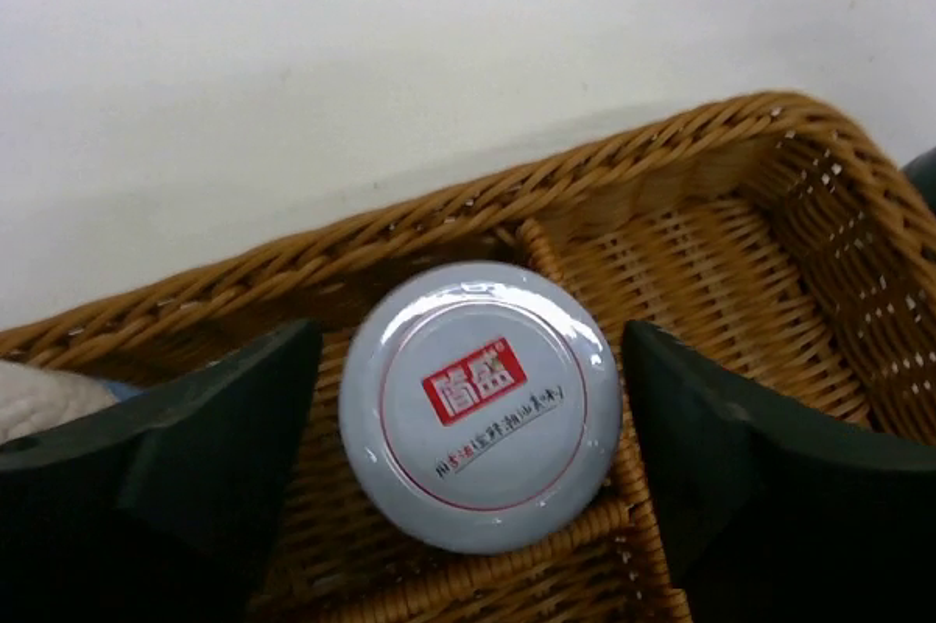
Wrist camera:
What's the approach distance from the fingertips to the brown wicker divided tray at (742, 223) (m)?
Roughly 0.089m ahead of the tips.

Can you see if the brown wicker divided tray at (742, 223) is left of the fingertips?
No

